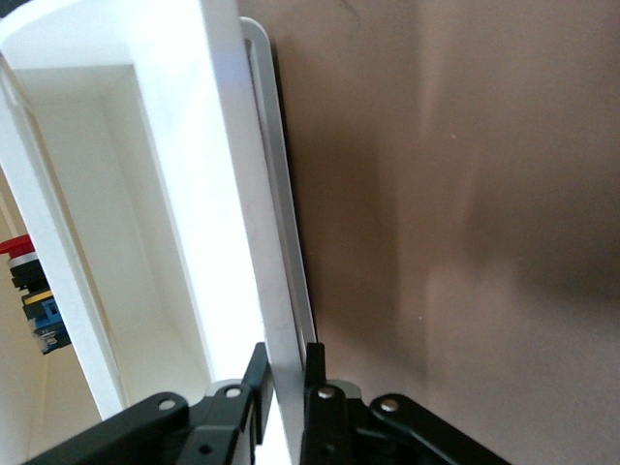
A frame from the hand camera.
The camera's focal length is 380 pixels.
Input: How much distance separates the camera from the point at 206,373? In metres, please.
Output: about 0.326 metres
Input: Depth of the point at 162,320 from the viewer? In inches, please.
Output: about 15.9 inches
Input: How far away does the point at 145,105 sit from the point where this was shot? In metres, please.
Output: about 0.238 metres
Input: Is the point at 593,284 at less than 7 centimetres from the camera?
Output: no
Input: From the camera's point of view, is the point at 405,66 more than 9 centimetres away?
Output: yes
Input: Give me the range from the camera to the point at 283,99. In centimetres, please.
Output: about 25.5 centimetres
